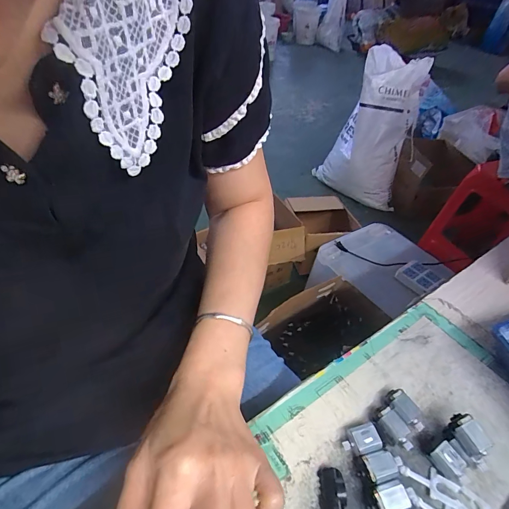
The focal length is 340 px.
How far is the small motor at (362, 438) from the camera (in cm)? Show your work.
Endpoints: (343, 446), (379, 434)
Actual size ≈ 2.9 cm
Apparent size = sqrt((379 - 343)^2 + (446 - 434)^2) = 38 px
Distance from the camera = focal length * actual size / apparent size = 340 * 2.9 / 38 = 25.9 cm
